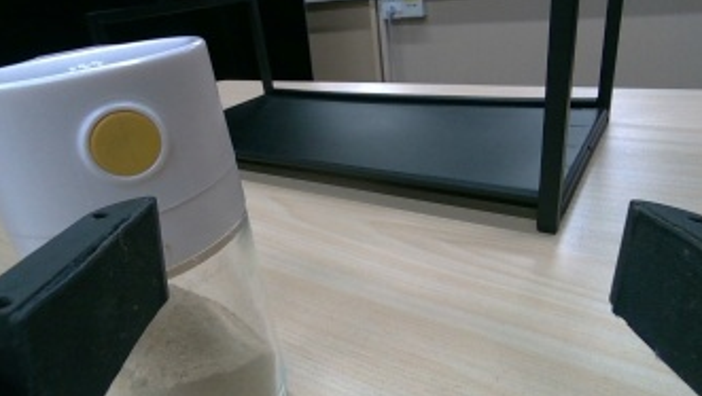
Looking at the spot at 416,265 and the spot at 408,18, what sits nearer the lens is the spot at 416,265.
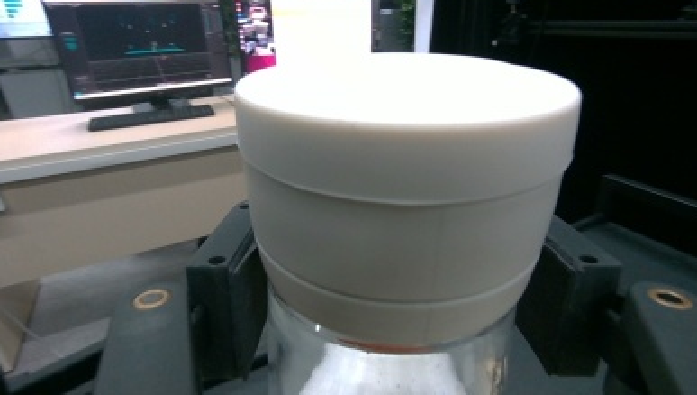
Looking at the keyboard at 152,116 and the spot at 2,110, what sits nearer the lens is the keyboard at 152,116.
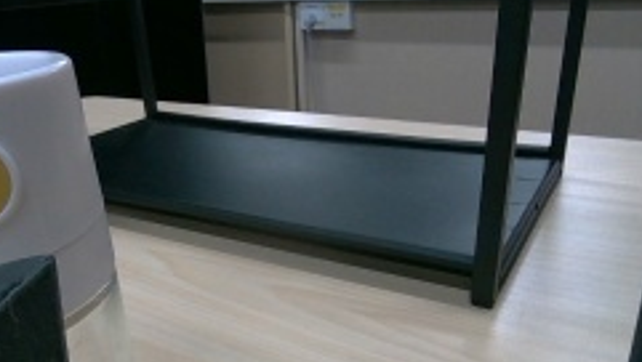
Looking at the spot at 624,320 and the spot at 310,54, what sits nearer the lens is the spot at 624,320.
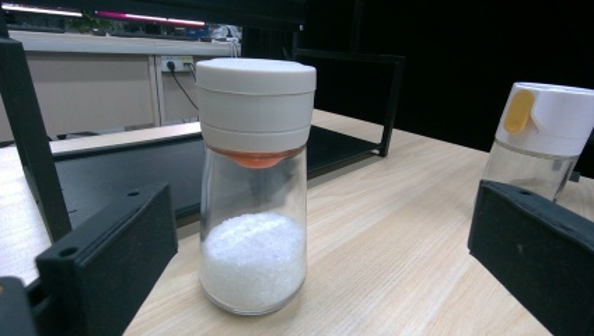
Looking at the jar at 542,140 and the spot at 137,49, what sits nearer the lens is the jar at 542,140.
